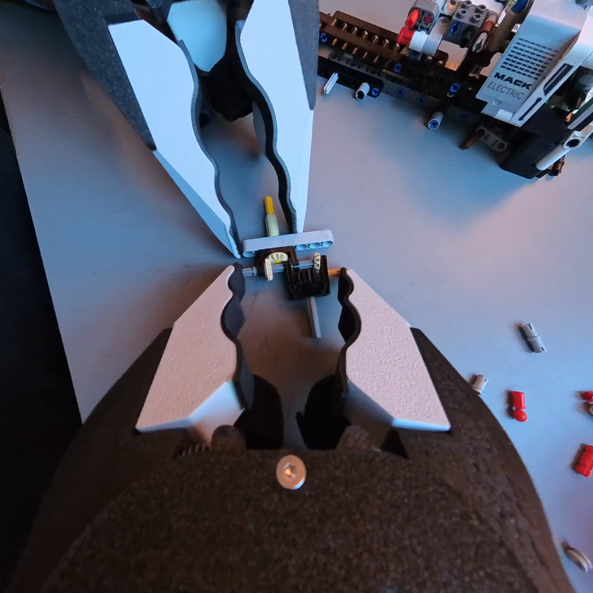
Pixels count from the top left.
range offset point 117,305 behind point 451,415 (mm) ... 86
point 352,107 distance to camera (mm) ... 186
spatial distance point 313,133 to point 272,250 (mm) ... 98
